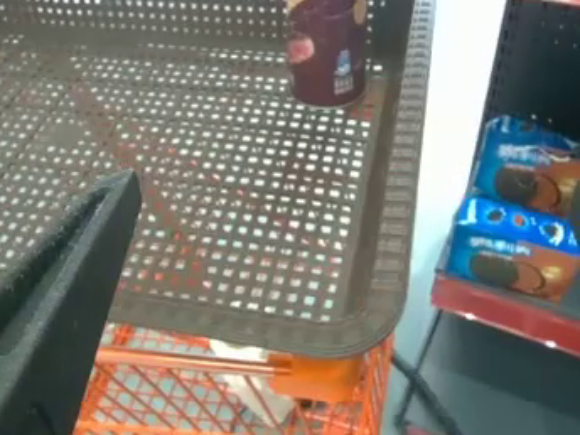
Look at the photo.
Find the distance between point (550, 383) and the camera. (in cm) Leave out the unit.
93
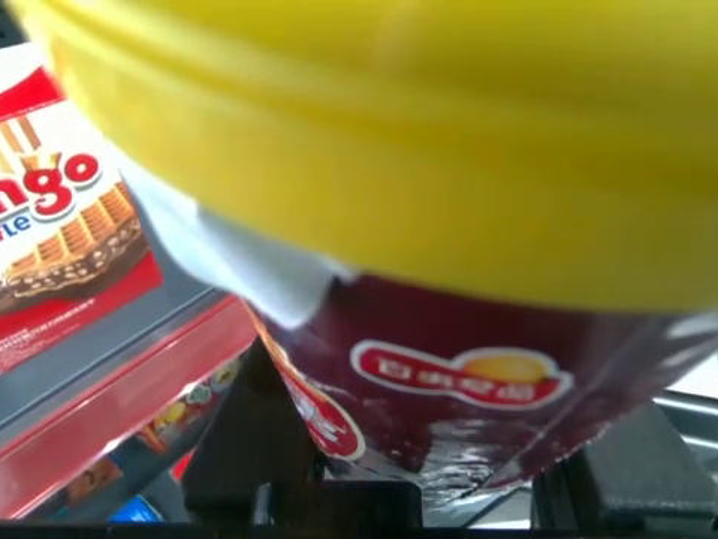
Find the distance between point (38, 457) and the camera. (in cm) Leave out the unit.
25
